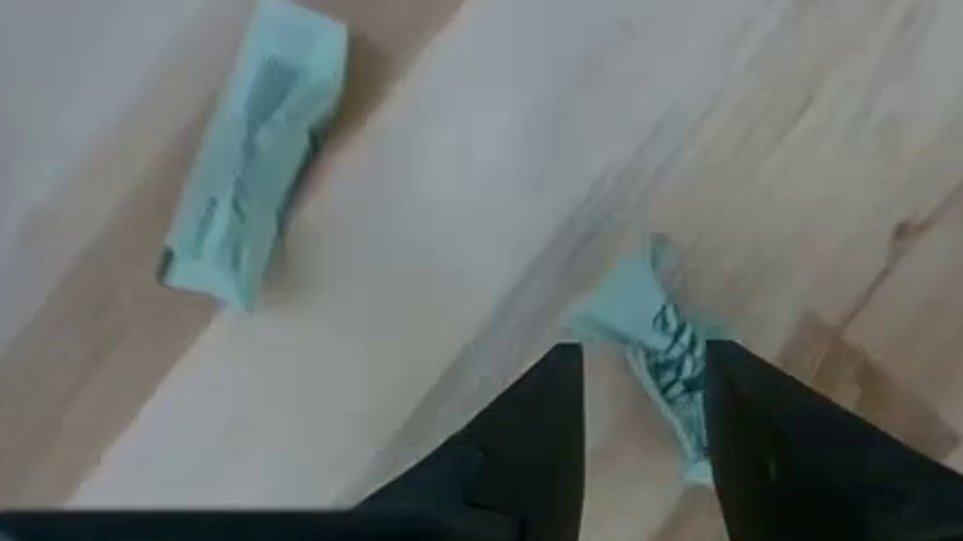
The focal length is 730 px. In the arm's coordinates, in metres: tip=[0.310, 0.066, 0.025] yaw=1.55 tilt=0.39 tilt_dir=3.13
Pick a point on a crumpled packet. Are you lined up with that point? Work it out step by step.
Crumpled packet: at (646, 329)
Spot straight below the gripper: (640, 355)
Gap right in the picture ~ 0.001 m
Gap up in the picture ~ 0.005 m
Picture right, in the arm's axes = (cos(yaw), sin(yaw)) = (cos(1.55), sin(1.55)) = (0.021, 1.000)
Picture up, in the arm's axes = (-sin(yaw), cos(yaw)) = (-1.000, 0.021)
Move = gap right * picture right + gap up * picture up = 0.001 * (0.021, 1.000) + 0.005 * (-1.000, 0.021) = (-0.005, 0.001) m
Target = tip + move = (0.310, 0.066) + (-0.005, 0.001) = (0.305, 0.067) m
Distance to move = sqrt((-0.005)**2 + 0.001**2) = 0.005 m
Lined up (within 0.02 m)? 0.005 < 0.02, so yes
